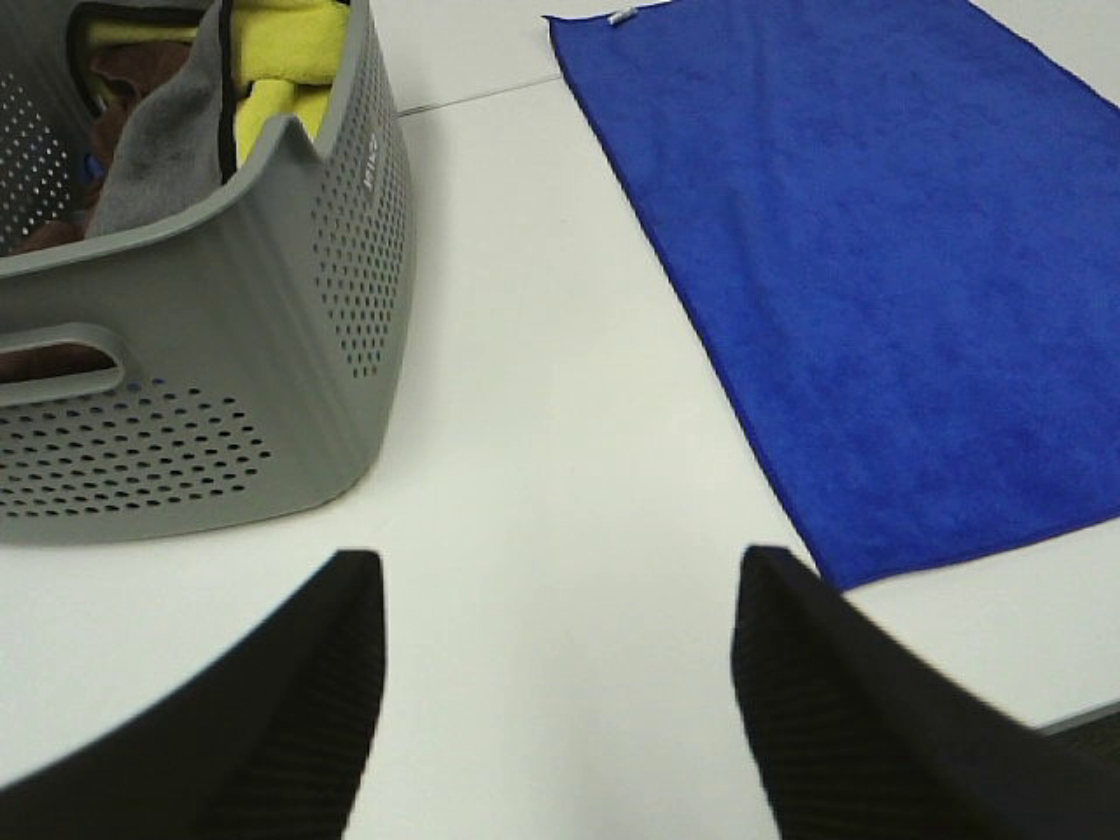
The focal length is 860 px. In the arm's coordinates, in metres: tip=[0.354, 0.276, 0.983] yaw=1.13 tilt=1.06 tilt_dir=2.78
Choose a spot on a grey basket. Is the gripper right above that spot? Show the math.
Grey basket: at (251, 314)
Spot straight below the gripper: below the image
Gap right in the image ≈ -0.138 m
Gap up in the image ≈ 0.189 m
Image right, in the arm's axes = (cos(yaw), sin(yaw)) = (cos(1.13), sin(1.13)) = (0.427, 0.904)
Image up, in the arm's axes = (-sin(yaw), cos(yaw)) = (-0.904, 0.427)
Move = gap right · image right + gap up · image up = -0.138 · (0.427, 0.904) + 0.189 · (-0.904, 0.427) = (-0.230, -0.044) m
Target = tip + move = (0.354, 0.276) + (-0.230, -0.044) = (0.124, 0.232) m
Distance to move = √((-0.230)² + (-0.044)²) = 0.234 m
Lined up (within 0.02 m)? 0.234 ≥ 0.02, so no
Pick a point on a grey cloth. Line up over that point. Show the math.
Grey cloth: at (165, 170)
Spot straight below the gripper: below the image
Gap right in the image ≈ -0.233 m
Gap up in the image ≈ 0.338 m
Image right, in the arm's axes = (cos(yaw), sin(yaw)) = (cos(1.13), sin(1.13)) = (0.427, 0.904)
Image up, in the arm's axes = (-sin(yaw), cos(yaw)) = (-0.904, 0.427)
Move = gap right · image right + gap up · image up = -0.233 · (0.427, 0.904) + 0.338 · (-0.904, 0.427) = (-0.405, -0.066) m
Target = tip + move = (0.354, 0.276) + (-0.405, -0.066) = (-0.051, 0.210) m
Distance to move = √((-0.405)² + (-0.066)²) = 0.410 m
Lined up already (within 0.02 m)? 0.410 ≥ 0.02, so no
